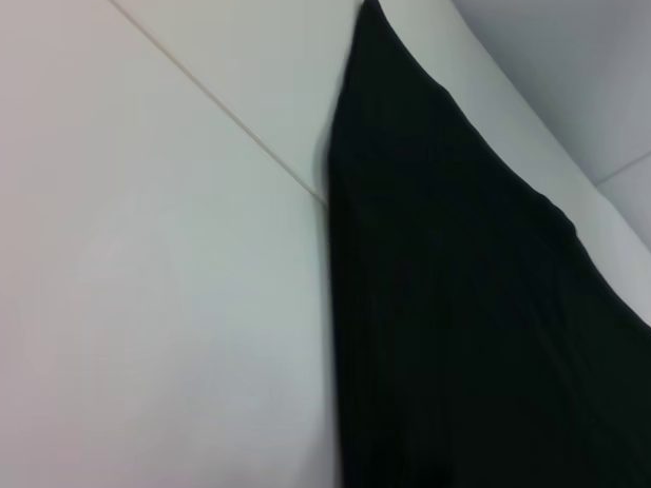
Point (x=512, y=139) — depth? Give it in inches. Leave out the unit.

26.3

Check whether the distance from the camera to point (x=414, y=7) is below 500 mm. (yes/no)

No.

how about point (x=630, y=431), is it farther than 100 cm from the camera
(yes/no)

No.

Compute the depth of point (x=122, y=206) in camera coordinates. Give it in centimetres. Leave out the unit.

21.9

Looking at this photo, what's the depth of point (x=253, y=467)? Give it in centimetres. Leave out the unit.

20.5

